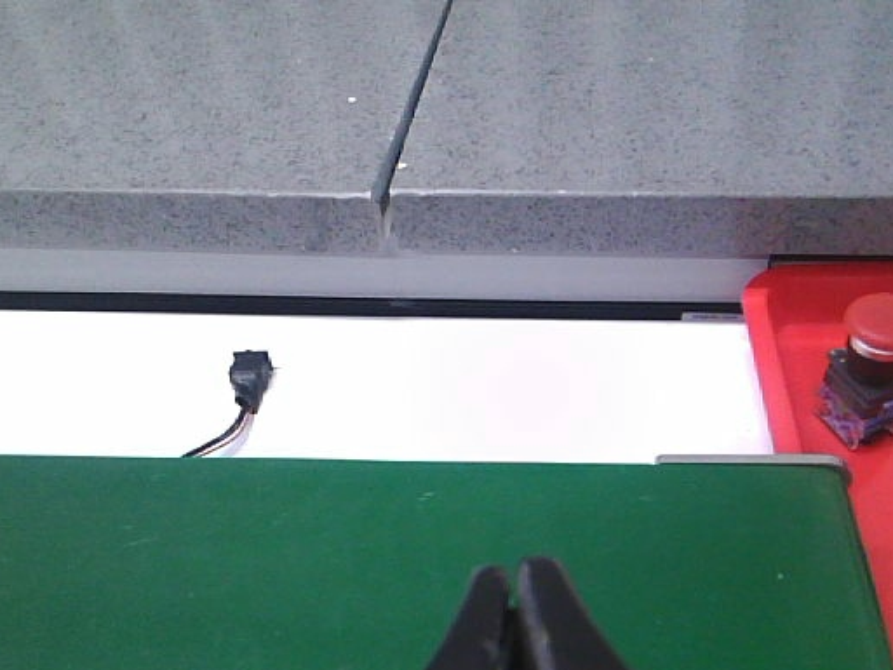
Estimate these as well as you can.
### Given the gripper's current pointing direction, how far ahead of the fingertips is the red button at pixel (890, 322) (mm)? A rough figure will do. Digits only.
291

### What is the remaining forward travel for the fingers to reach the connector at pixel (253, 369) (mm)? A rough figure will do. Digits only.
366

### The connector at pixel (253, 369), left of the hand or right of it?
left

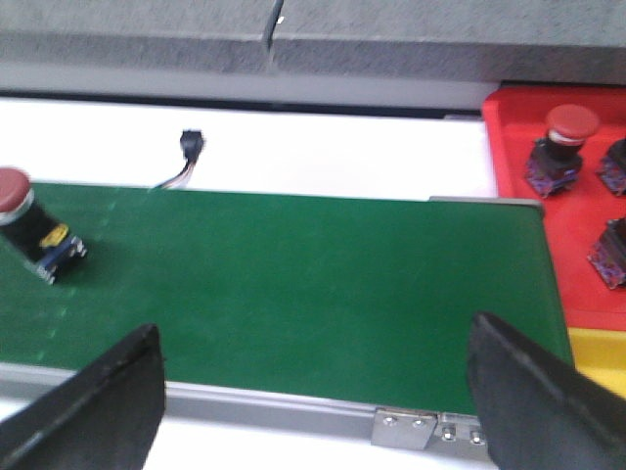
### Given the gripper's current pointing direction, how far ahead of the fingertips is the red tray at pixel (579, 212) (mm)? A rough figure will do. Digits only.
293

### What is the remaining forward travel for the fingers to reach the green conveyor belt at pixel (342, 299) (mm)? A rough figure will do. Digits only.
167

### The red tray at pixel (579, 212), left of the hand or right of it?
right

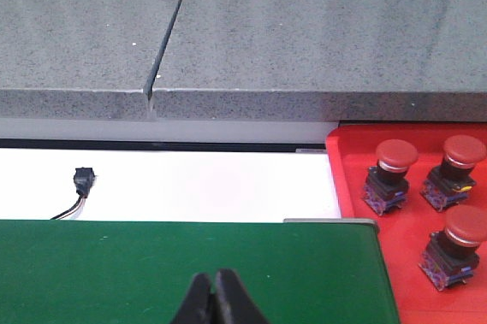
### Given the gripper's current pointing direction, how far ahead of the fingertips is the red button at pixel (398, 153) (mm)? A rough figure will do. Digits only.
291

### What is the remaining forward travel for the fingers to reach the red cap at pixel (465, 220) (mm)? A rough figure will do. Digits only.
215

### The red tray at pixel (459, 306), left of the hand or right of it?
right

